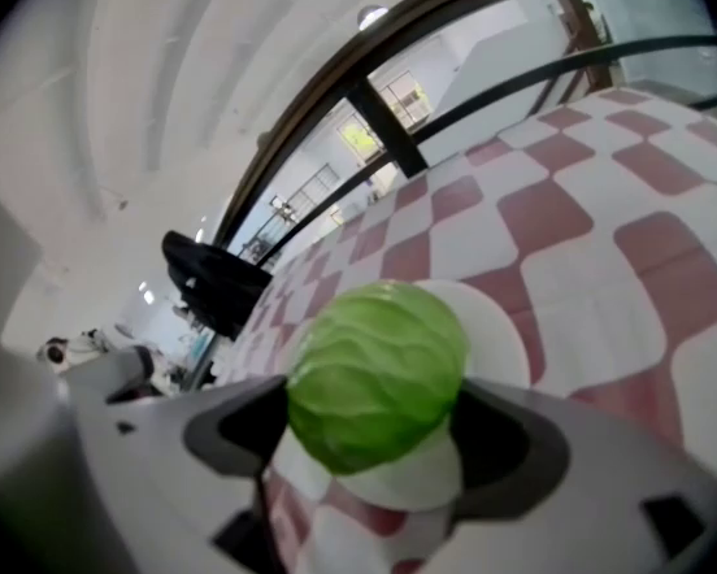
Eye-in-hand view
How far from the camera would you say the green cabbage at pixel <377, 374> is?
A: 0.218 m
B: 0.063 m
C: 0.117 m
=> B
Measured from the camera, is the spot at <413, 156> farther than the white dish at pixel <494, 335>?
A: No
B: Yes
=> B
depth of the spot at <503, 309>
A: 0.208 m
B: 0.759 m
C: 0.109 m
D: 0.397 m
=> C
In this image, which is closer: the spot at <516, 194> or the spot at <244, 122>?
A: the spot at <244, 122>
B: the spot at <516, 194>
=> B
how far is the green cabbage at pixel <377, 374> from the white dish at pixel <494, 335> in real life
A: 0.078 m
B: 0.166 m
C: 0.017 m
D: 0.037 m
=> A
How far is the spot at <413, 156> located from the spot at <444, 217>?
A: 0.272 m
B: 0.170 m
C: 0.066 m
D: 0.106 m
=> A
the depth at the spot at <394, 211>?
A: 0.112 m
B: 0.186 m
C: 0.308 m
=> C
